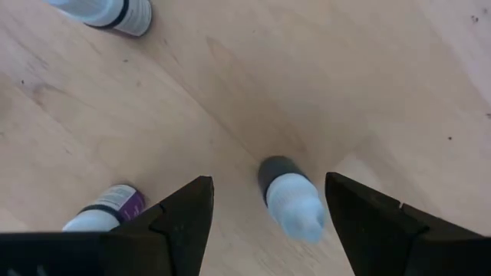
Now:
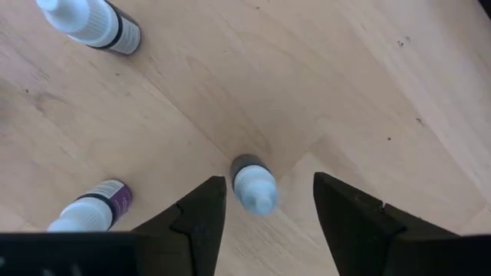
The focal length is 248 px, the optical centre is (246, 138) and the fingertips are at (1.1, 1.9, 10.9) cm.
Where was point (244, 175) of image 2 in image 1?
[280, 187]
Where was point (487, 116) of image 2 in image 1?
out of view
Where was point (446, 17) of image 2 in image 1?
out of view
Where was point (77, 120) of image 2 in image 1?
[80, 115]
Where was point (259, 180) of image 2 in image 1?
[300, 195]
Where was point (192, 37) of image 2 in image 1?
[214, 15]
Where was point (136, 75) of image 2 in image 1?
[148, 61]
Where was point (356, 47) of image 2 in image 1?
[416, 25]
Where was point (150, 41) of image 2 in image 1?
[164, 21]
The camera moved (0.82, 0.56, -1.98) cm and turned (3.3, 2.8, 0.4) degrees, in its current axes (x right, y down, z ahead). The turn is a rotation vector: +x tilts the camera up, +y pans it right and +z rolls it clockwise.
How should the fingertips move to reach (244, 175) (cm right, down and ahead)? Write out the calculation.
Same point in image 1: (280, 187)
Lens distortion: small
Without the rotation = (280, 187) rotated by (-3.3, -2.8, -0.4) degrees = (268, 202)
Shift in y = 202 - 175 = 27 px
Pixels from centre = 202 - 138 = 64 px
Depth = (focal length × move down - pixels from centre × move ahead) / shift = (248 × 0.56 - 64 × (-1.98)) / 27 = (138.88 - (-126.72)) / 27 = 265.6 / 27 = 9.8 cm
Right of the camera = (x - centre x) × depth / focal length = (244 - 246) × 9.8 / 248 = -0.1 cm
Down from the camera = (y - centre y) × depth / focal length = (175 - 138) × 9.8 / 248 = 1.5 cm
From the fingertips = (right, down, depth) - fingertips = (-0.1, 1.5, 9.8) - (1.1, 1.9, 10.9) = (-1.2, -0.4, -1.1) cm
Between the fingers? yes
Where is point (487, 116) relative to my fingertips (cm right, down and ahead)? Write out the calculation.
Same point in image 1: out of view, so can't triangulate
Depth ≈ 13.8 cm
Right of the camera ≈ 13.6 cm
Down from the camera ≈ -1.2 cm
From the fingertips = (right, down, depth) - fingertips = (13.6, -1.2, 13.8) - (1.1, 1.9, 10.9) = (12.5, -3.1, 2.9) cm
Between the fingers? no
